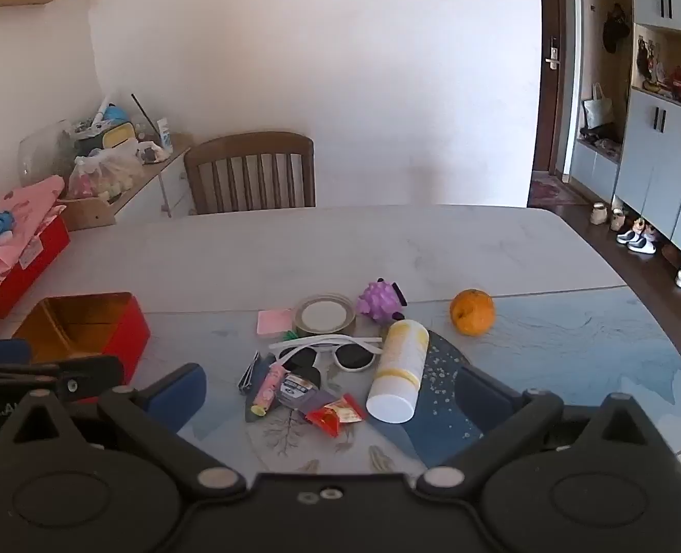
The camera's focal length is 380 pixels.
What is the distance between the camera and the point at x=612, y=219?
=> Estimated at 2.082 m.
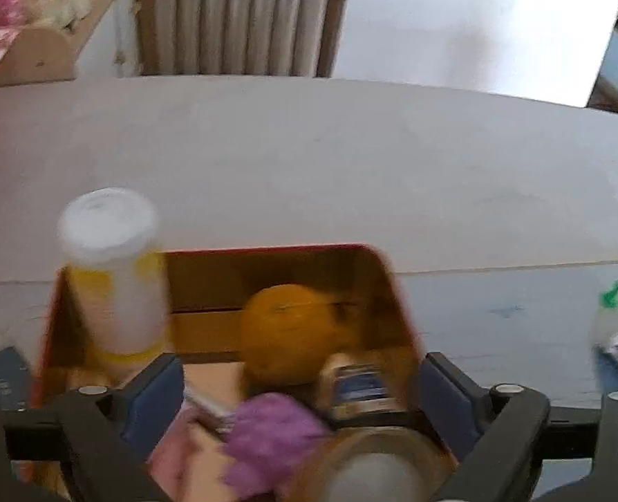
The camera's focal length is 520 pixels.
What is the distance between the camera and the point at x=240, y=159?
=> Estimated at 0.448 m.
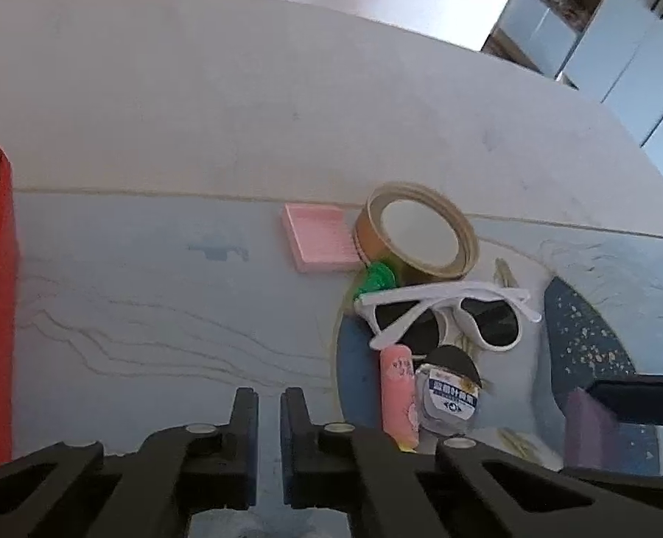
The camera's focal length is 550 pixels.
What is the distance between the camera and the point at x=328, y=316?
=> Estimated at 0.290 m.
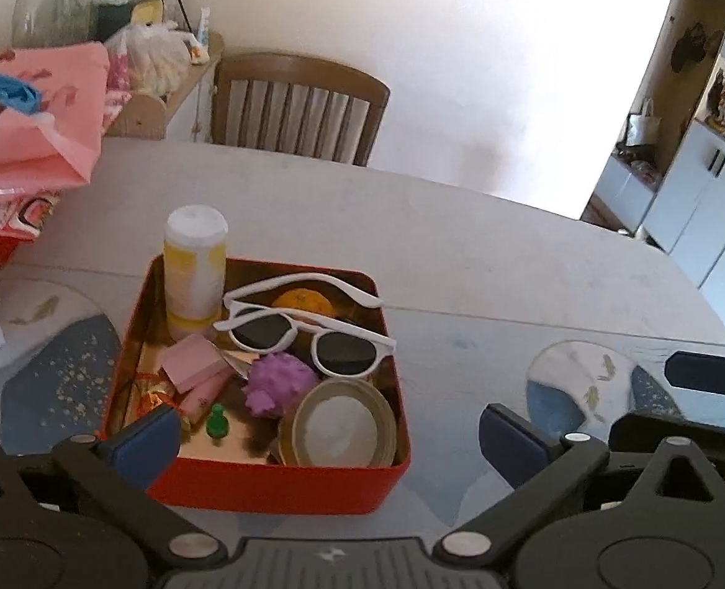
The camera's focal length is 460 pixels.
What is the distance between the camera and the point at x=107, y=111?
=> Estimated at 0.420 m.
